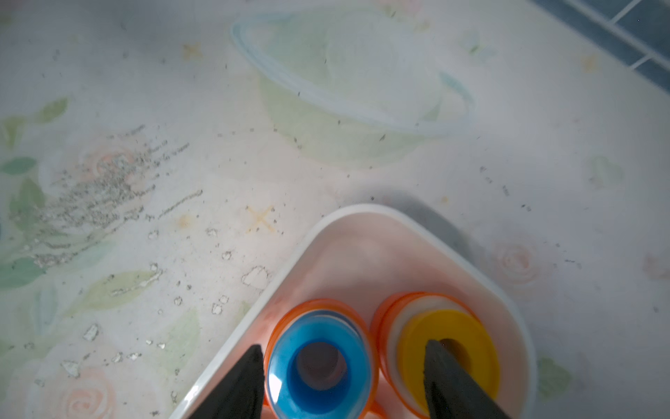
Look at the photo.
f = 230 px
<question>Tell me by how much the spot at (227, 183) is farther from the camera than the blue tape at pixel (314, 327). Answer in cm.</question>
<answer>7.9 centimeters</answer>
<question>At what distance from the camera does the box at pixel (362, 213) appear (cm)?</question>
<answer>15.8 centimeters</answer>
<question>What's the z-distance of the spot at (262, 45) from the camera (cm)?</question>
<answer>25.9 centimeters</answer>
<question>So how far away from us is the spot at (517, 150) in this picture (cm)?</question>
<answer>25.8 centimeters</answer>
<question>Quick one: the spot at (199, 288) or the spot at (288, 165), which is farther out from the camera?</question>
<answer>the spot at (288, 165)</answer>
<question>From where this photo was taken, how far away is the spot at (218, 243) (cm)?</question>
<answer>20.7 centimeters</answer>
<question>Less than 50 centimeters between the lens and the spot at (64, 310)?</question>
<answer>yep</answer>
